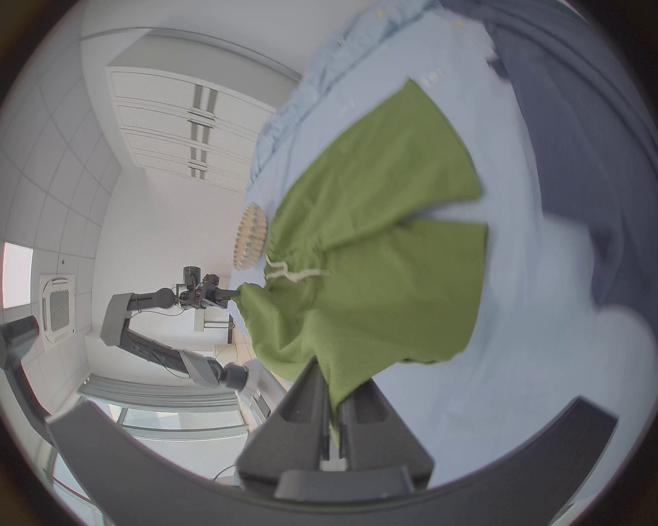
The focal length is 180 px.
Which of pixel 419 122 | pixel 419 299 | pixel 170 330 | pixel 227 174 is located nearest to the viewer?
pixel 419 299

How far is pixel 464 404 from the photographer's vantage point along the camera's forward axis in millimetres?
112

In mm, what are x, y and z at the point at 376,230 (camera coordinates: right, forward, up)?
(60, 217, 41)

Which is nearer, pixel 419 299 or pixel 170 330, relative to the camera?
pixel 419 299

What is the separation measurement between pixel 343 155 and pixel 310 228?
155 millimetres

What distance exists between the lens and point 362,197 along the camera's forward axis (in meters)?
0.236

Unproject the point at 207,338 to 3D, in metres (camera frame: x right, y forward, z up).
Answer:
(-2.389, 2.959, -1.481)

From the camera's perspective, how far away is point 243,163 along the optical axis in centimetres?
170.4

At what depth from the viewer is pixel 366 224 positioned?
0.224 metres

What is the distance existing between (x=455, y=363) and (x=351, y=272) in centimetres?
16.8

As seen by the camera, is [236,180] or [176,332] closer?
[236,180]

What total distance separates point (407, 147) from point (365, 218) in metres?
0.115

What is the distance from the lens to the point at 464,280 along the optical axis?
0.432ft

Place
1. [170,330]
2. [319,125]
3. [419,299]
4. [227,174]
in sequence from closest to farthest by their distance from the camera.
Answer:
[419,299], [319,125], [227,174], [170,330]

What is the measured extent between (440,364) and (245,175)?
243.8 cm

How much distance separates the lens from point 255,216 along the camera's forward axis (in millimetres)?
577

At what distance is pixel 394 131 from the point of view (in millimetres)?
222

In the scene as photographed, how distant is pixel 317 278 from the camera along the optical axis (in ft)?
1.030

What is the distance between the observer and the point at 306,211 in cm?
37.2

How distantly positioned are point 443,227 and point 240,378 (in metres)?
0.619

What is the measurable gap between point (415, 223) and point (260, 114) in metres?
1.559

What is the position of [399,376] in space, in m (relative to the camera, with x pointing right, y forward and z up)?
(0.082, 0.174, -0.129)

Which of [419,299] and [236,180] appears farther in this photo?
[236,180]
